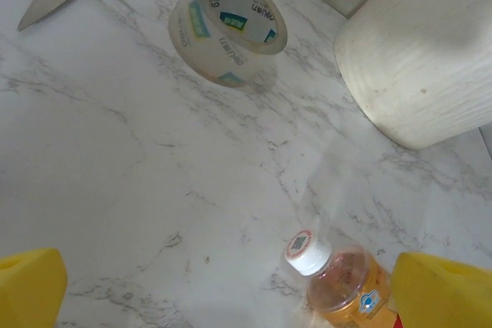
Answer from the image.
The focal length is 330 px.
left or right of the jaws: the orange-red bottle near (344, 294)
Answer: right
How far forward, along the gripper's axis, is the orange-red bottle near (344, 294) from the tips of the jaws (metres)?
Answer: about 0.080 m
